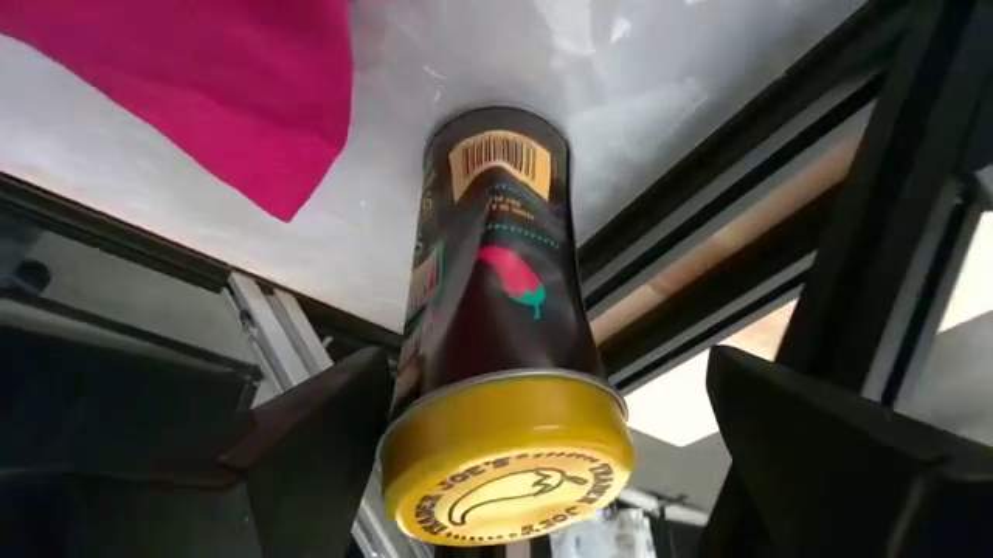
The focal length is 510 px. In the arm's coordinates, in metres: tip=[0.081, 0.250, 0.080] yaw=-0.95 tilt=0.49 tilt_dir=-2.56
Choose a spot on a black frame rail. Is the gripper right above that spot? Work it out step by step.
Black frame rail: pixel (736, 282)
Where the gripper would land: (551, 367)
Offset right in the image ≈ 0.082 m
Offset up in the image ≈ -0.059 m, after correcting for the viewing angle (in raw pixels, the point is above the landing spot)
Image right, in the arm's axes = (cos(yaw), sin(yaw)) = (cos(-0.95), sin(-0.95)) = (0.582, -0.813)
Image up, in the arm's axes = (-sin(yaw), cos(yaw)) = (0.813, 0.582)
Move = offset right × image right + offset up × image up = 0.082 × (0.582, -0.813) + (-0.059) × (0.813, 0.582) = (0.000, -0.101) m
Target = tip + move = (0.081, 0.250) + (0.000, -0.101) = (0.081, 0.149) m
Distance to move = √(0.000² + (-0.101)²) = 0.101 m
Lined up (within 0.02 m)? 0.101 ≥ 0.02, so no
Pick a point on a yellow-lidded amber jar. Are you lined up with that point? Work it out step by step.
Yellow-lidded amber jar: pixel (497, 327)
Where the gripper would land: (551, 367)
Offset right in the image ≈ -0.012 m
Offset up in the image ≈ 0.015 m
Image right, in the arm's axes = (cos(yaw), sin(yaw)) = (cos(-0.95), sin(-0.95)) = (0.582, -0.813)
Image up, in the arm's axes = (-sin(yaw), cos(yaw)) = (0.813, 0.582)
Move = offset right × image right + offset up × image up = -0.012 × (0.582, -0.813) + 0.015 × (0.813, 0.582) = (0.005, 0.018) m
Target = tip + move = (0.081, 0.250) + (0.005, 0.018) = (0.086, 0.268) m
Distance to move = √(0.005² + 0.018²) = 0.019 m
Lined up (within 0.02 m)? 0.019 < 0.02, so yes
